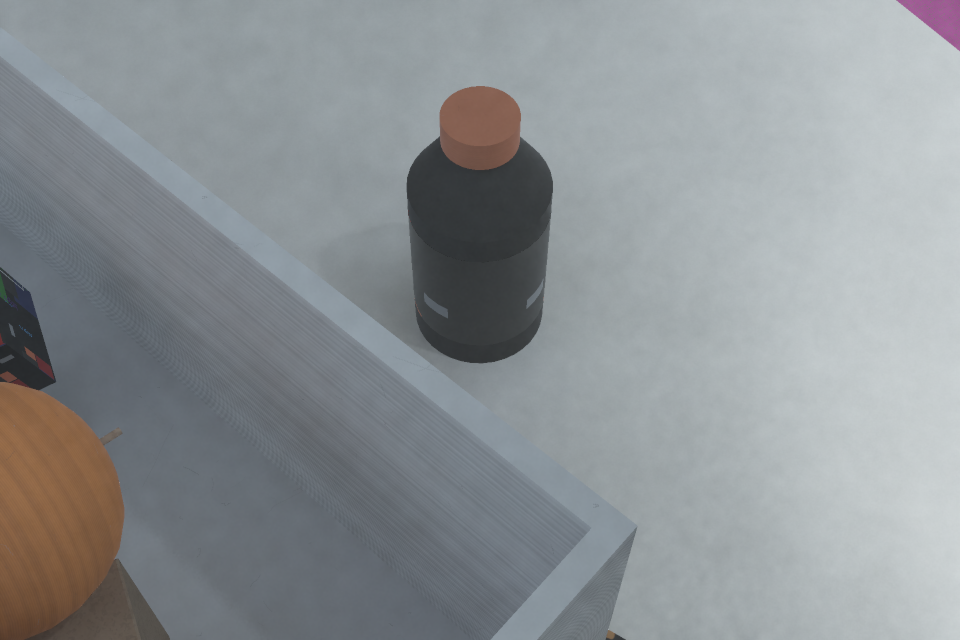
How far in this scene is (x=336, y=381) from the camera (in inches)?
14.19

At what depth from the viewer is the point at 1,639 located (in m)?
0.335

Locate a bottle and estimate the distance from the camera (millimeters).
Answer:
(479, 230), 447 millimeters

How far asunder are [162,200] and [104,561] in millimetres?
110

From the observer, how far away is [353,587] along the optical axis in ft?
1.508

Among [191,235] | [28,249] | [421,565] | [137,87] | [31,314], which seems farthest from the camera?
[137,87]

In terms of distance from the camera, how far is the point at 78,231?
1.523ft

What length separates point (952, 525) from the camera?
0.480m

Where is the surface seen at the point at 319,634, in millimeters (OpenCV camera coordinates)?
(-61, 120, 449)

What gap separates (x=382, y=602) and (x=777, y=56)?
14.27 inches

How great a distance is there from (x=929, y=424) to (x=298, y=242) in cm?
29.6

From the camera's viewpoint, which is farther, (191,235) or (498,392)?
(498,392)

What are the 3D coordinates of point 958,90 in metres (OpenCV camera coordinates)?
(0.250, -0.120, 0.616)

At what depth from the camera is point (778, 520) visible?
481mm

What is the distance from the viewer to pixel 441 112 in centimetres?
43.3

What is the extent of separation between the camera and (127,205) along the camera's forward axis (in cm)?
39.4

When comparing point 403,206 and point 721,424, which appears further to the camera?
point 403,206

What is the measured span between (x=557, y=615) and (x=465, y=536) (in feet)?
0.302
